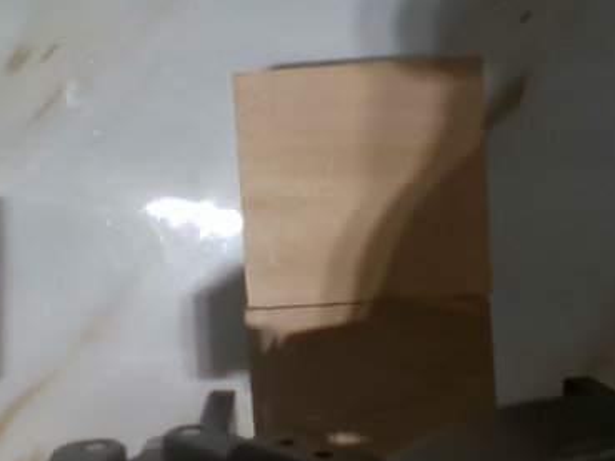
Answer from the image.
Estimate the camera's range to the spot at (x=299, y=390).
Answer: 18.8 centimeters.
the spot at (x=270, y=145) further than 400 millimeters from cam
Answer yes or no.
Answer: No.
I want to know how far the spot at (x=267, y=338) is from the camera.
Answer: 18.7 centimeters.
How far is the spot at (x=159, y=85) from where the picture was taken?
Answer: 23.8 centimeters.
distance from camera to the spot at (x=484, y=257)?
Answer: 18.6 centimeters.
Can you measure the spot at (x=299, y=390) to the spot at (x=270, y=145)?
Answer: 6.1 centimeters.
